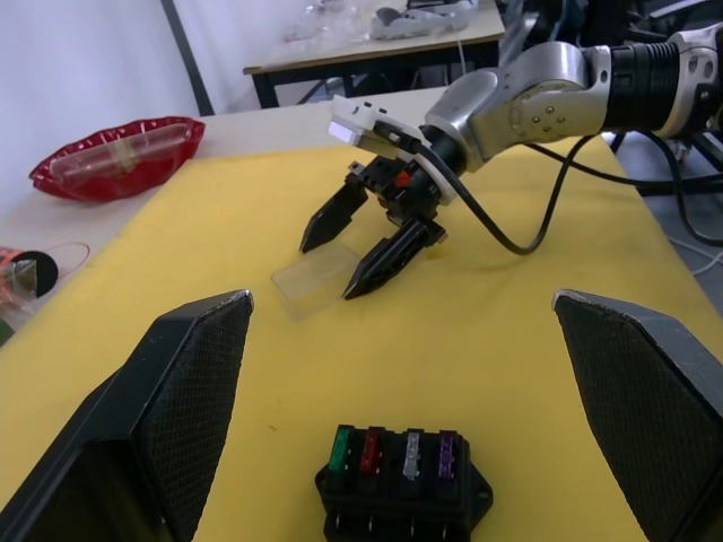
What distance separates the point at (674,132) from the camera? Answer in a sentence. -> It's roughly 30.9 centimetres from the lens.
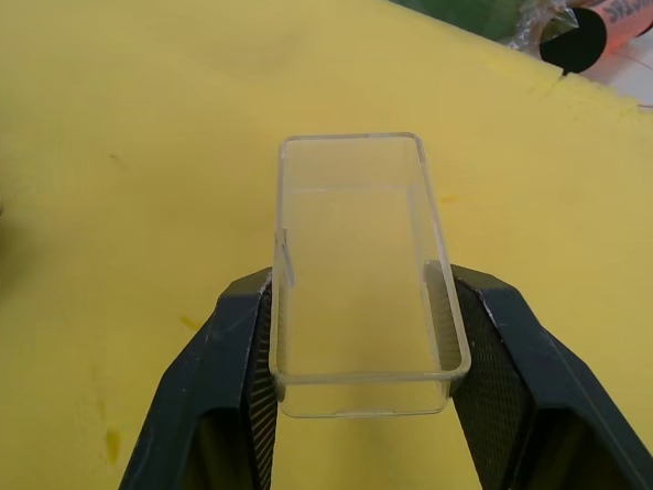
What distance separates the point at (83,455) from the camera? Answer in a sentence. -> It's roughly 11.1 centimetres from the lens.
